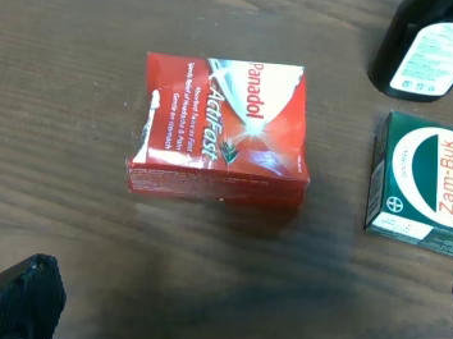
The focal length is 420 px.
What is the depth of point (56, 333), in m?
0.173
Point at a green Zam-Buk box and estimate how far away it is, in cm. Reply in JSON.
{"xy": [438, 191], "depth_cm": 19.8}
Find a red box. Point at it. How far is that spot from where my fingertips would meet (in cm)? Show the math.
Where the fingertips would meet: at (245, 274), depth ≈ 9.5 cm
Red box: at (222, 151), depth ≈ 19.2 cm
Ahead = object depth - fingertip depth = 19.2 - 9.5 = 9.7 cm
Right of the fingertips ≈ -1.2 cm
Down from the fingertips ≈ -2.3 cm
Straight-line distance = √(ahead² + right² + down²) = √(9.7² + (-1.2)² + (-2.3)²) = 10.0 cm
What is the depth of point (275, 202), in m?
0.210
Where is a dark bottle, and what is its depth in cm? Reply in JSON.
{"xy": [440, 31], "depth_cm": 21.4}
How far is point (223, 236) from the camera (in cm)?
20.3
